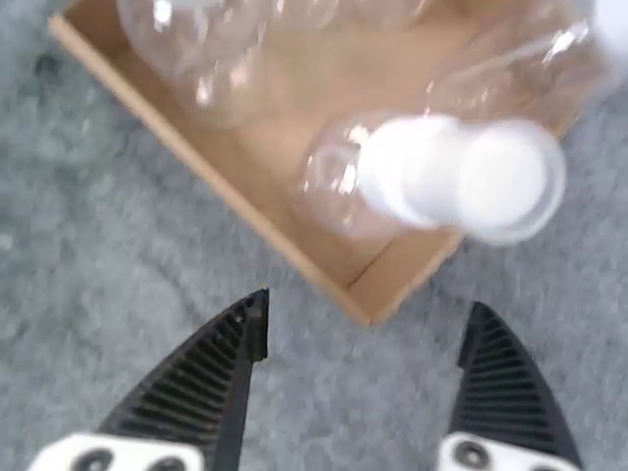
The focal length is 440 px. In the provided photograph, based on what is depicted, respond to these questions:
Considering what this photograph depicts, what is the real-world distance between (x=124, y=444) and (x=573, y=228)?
0.250 meters

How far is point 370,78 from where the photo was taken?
0.232 meters

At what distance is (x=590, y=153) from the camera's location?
0.827 ft

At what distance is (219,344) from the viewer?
11.1cm

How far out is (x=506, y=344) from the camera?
10.7cm

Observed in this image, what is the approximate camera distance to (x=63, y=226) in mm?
207

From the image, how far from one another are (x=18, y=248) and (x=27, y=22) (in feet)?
0.353

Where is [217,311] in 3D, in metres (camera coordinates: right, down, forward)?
(-0.052, 0.037, 0.217)

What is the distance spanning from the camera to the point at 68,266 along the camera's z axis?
0.676 ft

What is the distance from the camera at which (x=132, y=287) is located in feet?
0.690

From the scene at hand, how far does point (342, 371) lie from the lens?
227 millimetres

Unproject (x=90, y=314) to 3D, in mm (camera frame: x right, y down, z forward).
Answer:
(-108, 36, 207)

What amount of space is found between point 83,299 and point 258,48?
5.81 inches

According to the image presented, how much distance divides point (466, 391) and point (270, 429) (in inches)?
5.93

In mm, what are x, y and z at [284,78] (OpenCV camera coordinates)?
(-20, -81, 226)

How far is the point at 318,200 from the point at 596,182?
161 mm

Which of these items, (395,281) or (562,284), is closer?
(395,281)

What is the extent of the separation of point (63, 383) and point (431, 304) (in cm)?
18.3

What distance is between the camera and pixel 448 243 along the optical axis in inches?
7.24
